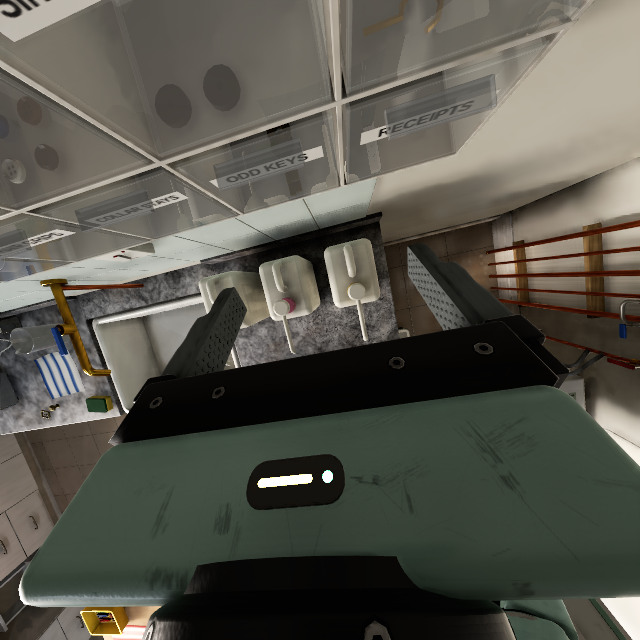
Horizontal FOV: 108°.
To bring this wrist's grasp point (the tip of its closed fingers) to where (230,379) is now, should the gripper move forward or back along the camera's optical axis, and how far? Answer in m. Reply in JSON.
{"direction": "back", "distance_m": 0.081}

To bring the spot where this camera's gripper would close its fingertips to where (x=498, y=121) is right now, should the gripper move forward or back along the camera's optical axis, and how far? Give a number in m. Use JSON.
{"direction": "forward", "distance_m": 0.199}

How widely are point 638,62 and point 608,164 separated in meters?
0.767

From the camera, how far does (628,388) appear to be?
0.922 metres

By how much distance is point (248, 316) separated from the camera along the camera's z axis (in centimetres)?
67.6

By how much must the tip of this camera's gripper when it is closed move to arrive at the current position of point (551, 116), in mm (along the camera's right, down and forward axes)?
(371, -301, 219)

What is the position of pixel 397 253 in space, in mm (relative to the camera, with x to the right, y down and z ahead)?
(539, -463, 1603)

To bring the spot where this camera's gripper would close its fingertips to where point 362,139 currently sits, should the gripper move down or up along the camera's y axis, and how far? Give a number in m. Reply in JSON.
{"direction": "up", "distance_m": 0.099}

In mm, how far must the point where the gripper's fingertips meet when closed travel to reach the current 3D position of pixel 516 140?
553

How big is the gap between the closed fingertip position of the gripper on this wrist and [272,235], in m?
0.606

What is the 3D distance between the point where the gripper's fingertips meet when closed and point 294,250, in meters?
0.726

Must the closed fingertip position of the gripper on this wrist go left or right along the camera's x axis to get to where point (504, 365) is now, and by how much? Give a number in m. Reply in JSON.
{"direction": "right", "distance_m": 0.041}

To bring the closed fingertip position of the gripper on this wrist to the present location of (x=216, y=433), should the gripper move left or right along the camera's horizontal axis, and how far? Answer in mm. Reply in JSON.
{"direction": "left", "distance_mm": 25}

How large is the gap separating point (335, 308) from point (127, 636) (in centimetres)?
221.8

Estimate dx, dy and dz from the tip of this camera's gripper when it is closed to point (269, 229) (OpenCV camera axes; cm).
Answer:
(-13.7, -22.0, 47.4)

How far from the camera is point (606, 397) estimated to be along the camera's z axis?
1.015 metres

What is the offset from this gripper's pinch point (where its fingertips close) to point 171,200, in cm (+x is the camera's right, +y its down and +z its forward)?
(-11.9, -7.0, 3.4)

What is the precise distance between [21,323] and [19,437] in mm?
2295

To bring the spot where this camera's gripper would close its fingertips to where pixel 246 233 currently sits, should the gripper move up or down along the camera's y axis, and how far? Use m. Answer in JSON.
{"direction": "up", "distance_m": 0.205}

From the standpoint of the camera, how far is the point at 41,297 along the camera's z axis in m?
0.834
